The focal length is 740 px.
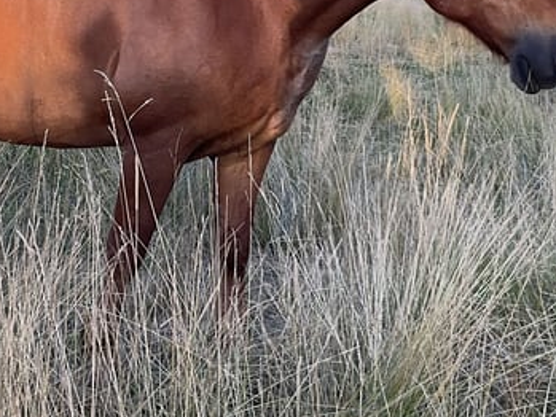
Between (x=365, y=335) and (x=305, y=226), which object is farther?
(x=305, y=226)

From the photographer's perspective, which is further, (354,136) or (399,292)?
(354,136)

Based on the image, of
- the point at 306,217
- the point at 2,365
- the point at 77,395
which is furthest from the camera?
the point at 306,217

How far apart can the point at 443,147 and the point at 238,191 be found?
4.12ft

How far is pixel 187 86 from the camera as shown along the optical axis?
234cm

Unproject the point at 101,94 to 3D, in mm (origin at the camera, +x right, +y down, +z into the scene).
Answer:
(-618, -398, 2506)

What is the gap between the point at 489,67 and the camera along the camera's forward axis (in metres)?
7.04

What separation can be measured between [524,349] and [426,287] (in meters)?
0.34

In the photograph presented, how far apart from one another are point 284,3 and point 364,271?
0.91 meters

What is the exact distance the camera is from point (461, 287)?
7.87ft

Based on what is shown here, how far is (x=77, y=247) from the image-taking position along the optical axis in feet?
8.22

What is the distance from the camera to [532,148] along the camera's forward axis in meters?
4.81

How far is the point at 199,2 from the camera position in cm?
233

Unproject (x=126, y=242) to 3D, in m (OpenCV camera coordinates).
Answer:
(-0.49, 0.11, 2.39)

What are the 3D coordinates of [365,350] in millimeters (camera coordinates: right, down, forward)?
(254, 413, 2259)

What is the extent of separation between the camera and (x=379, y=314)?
2246 millimetres

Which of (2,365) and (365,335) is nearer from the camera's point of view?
(2,365)

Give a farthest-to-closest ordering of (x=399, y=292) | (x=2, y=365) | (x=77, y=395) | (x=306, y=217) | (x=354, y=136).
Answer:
(x=354, y=136)
(x=306, y=217)
(x=399, y=292)
(x=77, y=395)
(x=2, y=365)

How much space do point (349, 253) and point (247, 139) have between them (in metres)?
0.55

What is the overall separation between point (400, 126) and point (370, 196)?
2639 millimetres

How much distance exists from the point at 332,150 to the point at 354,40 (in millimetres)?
6669

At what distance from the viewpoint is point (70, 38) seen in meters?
2.49

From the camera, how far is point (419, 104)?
19.2 ft
